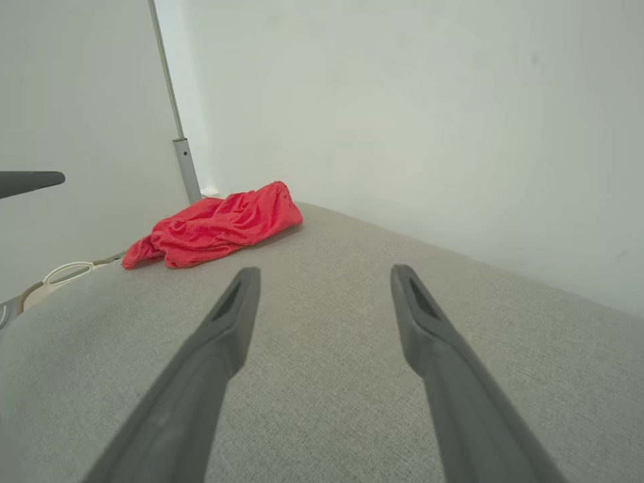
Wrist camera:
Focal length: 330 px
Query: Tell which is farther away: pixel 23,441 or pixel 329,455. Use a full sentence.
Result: Between pixel 23,441 and pixel 329,455, the one lying at greater depth is pixel 23,441.
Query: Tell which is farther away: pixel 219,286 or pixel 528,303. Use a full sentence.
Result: Between pixel 219,286 and pixel 528,303, the one lying at greater depth is pixel 219,286.
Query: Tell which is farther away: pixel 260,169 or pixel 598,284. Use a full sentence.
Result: Between pixel 260,169 and pixel 598,284, the one lying at greater depth is pixel 260,169.
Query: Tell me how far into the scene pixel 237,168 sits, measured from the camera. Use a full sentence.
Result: Pixel 237,168 has a depth from the camera of 111.8 centimetres.
